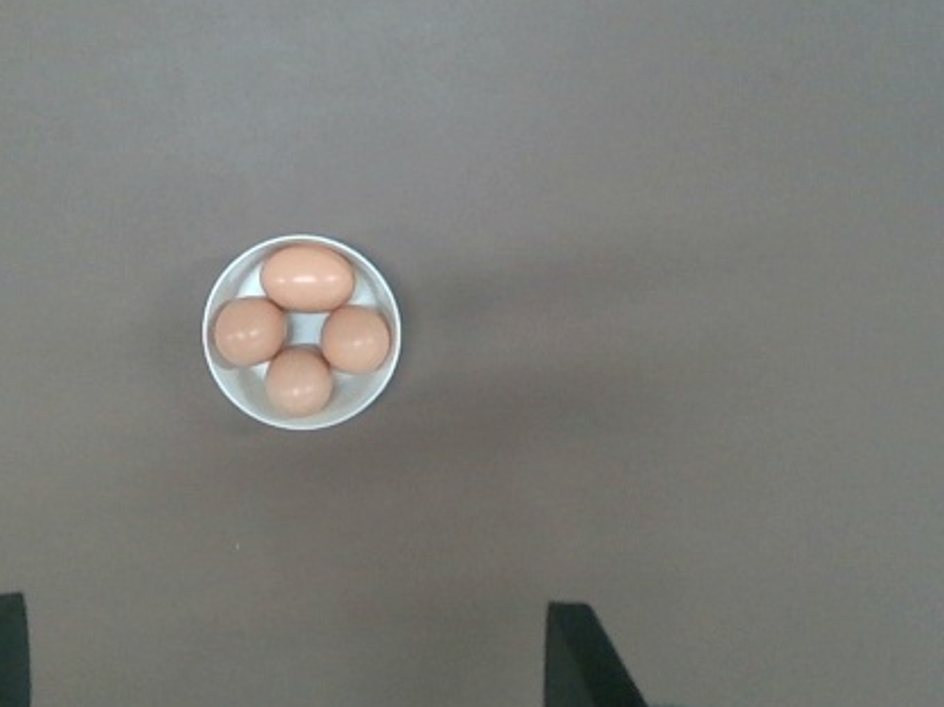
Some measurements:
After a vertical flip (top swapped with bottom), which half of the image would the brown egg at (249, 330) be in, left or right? left
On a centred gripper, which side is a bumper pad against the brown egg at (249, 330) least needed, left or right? right
